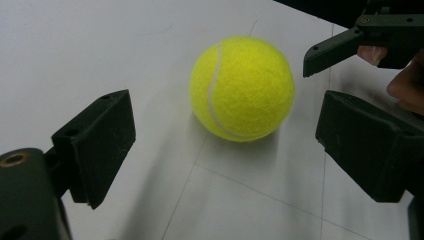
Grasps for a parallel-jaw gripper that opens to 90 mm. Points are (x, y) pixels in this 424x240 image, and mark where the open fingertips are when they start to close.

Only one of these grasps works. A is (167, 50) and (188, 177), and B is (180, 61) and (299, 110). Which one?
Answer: B

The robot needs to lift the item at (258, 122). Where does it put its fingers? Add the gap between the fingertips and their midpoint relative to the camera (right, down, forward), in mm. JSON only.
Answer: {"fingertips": [[175, 67], [298, 127]], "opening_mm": 86, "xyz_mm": [15, -15, 137]}

